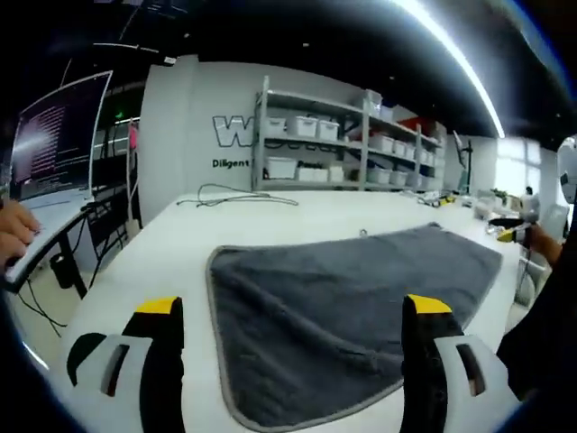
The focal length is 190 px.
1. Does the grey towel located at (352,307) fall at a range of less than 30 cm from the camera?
Yes
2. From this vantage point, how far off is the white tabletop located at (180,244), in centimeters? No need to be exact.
38 cm
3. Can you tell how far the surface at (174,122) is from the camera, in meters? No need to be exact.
1.93 m
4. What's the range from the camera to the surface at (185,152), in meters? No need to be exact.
2.18 m
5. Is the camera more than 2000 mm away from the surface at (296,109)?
Yes
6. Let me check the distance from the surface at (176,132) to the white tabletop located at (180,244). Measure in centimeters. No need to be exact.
233 cm
